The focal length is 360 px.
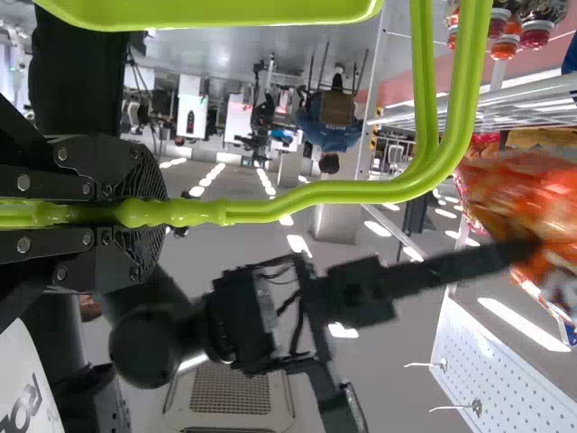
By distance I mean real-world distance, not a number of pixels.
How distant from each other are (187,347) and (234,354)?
4.4cm

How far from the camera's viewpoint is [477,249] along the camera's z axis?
0.291 m

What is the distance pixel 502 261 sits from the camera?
0.931 ft

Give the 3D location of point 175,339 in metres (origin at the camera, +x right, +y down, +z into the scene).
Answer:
(-0.100, 0.112, 0.313)

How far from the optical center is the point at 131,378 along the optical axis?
30.4 cm

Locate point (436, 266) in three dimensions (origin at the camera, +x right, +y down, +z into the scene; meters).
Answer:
(0.125, 0.045, 0.297)

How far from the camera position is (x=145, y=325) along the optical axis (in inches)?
12.13

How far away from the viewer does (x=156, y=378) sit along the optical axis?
30.4 cm

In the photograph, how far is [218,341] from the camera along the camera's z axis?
32.5 centimetres

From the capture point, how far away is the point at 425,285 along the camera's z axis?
297mm

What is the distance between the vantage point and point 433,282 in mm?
296
